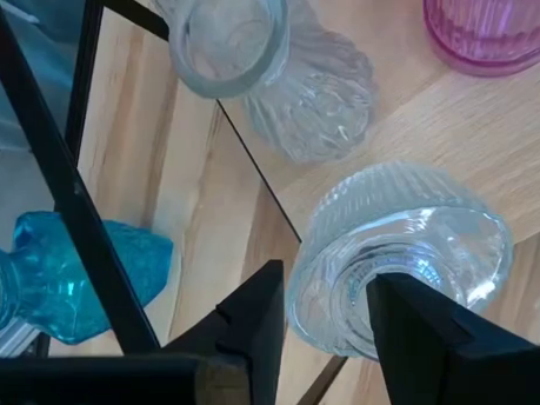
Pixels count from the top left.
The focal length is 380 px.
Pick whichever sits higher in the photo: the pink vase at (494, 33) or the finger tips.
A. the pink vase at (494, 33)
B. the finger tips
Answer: A. the pink vase at (494, 33)
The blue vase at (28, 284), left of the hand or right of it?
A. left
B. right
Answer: A. left
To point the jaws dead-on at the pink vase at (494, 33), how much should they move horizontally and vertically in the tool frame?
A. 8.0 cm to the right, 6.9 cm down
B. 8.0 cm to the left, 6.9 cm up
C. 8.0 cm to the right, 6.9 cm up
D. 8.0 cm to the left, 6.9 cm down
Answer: C. 8.0 cm to the right, 6.9 cm up
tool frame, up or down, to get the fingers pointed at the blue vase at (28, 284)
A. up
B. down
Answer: B. down
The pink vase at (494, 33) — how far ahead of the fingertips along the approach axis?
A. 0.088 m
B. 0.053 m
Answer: A. 0.088 m
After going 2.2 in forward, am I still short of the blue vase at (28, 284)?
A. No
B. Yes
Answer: B. Yes
